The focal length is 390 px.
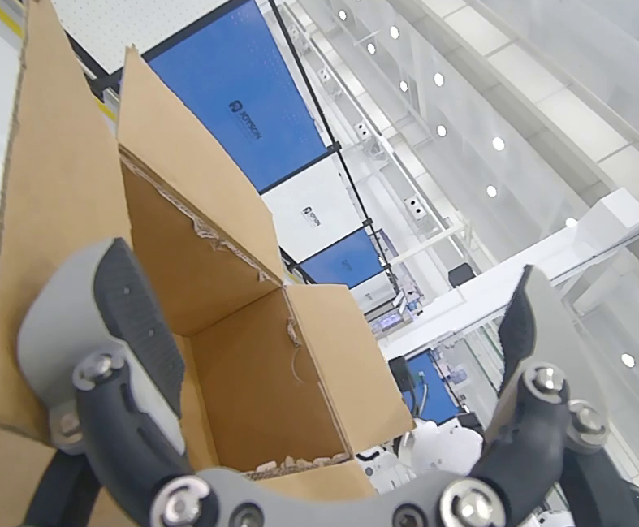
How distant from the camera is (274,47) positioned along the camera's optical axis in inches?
92.49

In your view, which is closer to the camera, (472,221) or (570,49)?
(570,49)

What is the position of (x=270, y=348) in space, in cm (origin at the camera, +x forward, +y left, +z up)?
(47.1, 5.8, -10.2)

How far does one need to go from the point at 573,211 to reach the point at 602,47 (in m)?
2.500

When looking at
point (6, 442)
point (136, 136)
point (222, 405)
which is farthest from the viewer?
point (222, 405)

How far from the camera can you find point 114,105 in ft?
7.607

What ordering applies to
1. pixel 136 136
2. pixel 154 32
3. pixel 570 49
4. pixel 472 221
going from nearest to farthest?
pixel 136 136 < pixel 154 32 < pixel 570 49 < pixel 472 221

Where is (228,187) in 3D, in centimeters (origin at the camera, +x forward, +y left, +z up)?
(45.3, 10.6, 9.0)

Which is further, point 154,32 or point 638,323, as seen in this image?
point 638,323

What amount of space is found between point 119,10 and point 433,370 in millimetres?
6135

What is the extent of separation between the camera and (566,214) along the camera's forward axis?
6472 millimetres

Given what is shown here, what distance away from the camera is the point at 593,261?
5650 millimetres

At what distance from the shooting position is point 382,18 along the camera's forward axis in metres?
8.246

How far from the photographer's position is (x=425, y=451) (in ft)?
1.850

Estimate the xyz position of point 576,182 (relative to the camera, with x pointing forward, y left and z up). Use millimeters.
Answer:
(6012, -4117, 1303)

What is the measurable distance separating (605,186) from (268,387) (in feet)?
23.359

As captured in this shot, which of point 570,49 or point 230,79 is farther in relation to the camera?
point 570,49

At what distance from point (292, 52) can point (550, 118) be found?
5242 millimetres

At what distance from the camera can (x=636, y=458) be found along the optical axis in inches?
251.99

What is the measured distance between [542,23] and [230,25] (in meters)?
6.030

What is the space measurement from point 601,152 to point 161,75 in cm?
612.3

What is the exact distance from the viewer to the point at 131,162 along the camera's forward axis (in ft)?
0.946

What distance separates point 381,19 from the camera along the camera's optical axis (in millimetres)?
8281
